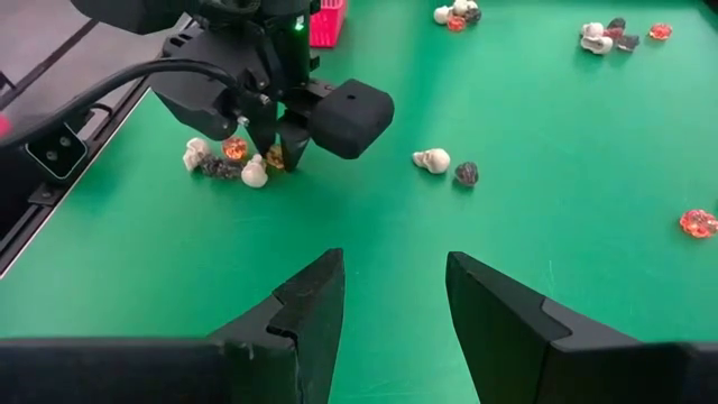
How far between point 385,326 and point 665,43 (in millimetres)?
524

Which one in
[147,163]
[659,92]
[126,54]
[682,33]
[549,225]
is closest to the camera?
[549,225]

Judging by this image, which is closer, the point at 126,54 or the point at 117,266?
the point at 117,266

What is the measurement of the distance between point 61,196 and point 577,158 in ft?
1.586

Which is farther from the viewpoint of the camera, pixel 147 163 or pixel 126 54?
pixel 126 54

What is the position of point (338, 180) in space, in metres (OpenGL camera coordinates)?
(-0.023, 0.021, -0.336)

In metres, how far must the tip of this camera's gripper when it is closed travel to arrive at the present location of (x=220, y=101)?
0.173

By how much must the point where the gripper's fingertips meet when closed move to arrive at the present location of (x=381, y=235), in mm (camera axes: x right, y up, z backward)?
(5, -8, -192)

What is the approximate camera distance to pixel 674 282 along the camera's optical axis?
10.86 inches

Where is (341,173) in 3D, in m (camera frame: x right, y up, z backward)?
(-0.021, 0.028, -0.341)

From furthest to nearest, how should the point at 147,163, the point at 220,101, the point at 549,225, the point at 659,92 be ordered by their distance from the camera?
1. the point at 659,92
2. the point at 147,163
3. the point at 549,225
4. the point at 220,101

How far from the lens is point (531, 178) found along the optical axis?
1.106 feet

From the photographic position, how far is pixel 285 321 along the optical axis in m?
0.064

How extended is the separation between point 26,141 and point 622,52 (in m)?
0.638

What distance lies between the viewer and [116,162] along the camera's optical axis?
1.152ft

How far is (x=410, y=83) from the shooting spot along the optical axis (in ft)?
1.385

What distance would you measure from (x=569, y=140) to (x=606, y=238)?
0.114 m

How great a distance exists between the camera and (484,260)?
28.7 cm

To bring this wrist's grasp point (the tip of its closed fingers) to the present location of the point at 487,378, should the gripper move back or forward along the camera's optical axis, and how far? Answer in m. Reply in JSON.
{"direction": "back", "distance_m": 0.032}

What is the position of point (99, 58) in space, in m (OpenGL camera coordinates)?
(-1.371, 0.748, -1.865)

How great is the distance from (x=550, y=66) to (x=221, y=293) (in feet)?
1.447

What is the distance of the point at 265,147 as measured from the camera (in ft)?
1.046

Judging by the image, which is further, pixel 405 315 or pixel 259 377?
pixel 405 315

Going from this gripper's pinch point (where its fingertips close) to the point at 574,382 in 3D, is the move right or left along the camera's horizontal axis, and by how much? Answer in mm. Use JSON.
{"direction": "right", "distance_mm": 18}

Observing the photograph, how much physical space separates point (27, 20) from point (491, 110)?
2.848 meters

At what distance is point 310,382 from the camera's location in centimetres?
6.8

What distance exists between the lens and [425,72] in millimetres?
435
